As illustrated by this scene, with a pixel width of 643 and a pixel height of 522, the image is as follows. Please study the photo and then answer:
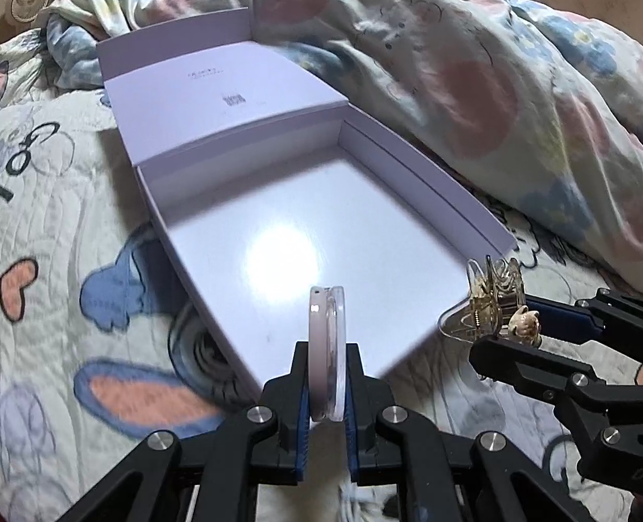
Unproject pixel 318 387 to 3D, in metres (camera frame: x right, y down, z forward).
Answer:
(-0.001, 0.037, 0.090)

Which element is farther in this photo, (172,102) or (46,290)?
(172,102)

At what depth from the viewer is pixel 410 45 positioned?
0.319 meters

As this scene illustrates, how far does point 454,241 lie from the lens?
0.283 meters

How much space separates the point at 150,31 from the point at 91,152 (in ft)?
0.585

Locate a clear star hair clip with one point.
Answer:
[493, 297]

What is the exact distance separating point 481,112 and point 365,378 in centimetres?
34.7

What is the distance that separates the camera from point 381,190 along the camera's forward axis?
315 mm

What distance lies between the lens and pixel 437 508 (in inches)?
1.81

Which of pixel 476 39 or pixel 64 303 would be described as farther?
pixel 476 39

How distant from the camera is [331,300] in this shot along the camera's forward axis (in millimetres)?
104

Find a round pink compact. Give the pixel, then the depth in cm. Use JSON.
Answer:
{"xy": [325, 350], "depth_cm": 9.2}

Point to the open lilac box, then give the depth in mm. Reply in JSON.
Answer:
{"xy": [409, 187], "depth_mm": 300}

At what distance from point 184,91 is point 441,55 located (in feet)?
0.968

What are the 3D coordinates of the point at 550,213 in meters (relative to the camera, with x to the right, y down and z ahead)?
(0.289, -0.062, 0.330)

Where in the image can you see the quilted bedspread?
(11, 229)

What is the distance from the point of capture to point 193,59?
1.091ft

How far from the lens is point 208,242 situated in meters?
0.248

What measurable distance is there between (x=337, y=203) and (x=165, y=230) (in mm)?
160

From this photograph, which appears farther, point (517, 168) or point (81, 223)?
point (517, 168)

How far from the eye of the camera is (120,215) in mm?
248
